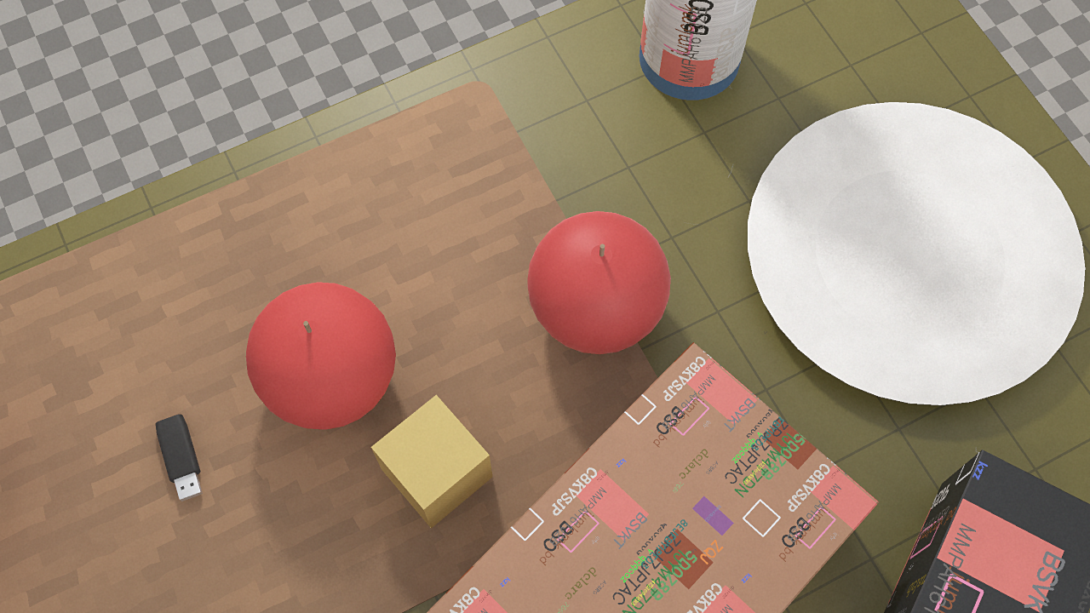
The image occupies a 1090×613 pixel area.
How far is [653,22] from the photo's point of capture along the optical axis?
2.346 feet

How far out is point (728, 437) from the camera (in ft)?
2.028

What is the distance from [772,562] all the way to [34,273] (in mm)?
455

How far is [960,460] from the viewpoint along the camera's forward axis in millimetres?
671

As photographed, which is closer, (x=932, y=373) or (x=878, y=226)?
(x=932, y=373)

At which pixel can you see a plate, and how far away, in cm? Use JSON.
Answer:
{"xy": [915, 253], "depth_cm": 71.6}

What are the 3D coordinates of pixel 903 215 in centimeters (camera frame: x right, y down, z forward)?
(21.5, -5.4, 72.5)

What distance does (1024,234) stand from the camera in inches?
28.15

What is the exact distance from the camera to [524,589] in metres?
0.588

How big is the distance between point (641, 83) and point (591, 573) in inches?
12.84

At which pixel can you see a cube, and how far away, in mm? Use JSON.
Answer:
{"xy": [433, 461], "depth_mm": 624}

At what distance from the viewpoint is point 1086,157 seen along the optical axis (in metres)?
1.829

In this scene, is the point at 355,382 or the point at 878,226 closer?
the point at 355,382

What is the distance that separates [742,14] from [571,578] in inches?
13.08

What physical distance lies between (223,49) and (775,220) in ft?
4.588

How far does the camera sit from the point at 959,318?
699 mm

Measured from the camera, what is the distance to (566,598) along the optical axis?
58.6cm

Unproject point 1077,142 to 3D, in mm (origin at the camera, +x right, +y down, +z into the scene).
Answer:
(811, -250, 1839)

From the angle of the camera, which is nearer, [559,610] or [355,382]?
[559,610]
